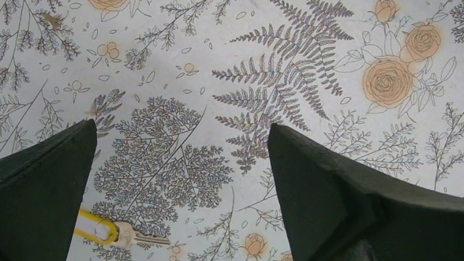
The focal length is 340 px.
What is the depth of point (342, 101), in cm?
27.4
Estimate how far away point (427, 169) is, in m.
0.28
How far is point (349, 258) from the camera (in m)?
0.08
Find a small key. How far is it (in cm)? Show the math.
Location: (130, 236)
Opposite edges: (119, 234), (169, 240)
Span in the image = √((169 - 119)² + (240 - 234)²) = 50 px
Physical span ≈ 4.4 cm
Depth = focal length × physical span / span in the image = 340 × 4.4 / 50 = 29.9 cm
